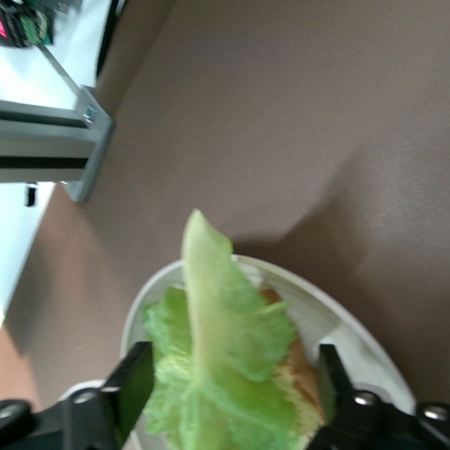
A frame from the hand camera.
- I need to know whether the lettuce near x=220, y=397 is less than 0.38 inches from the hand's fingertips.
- No.
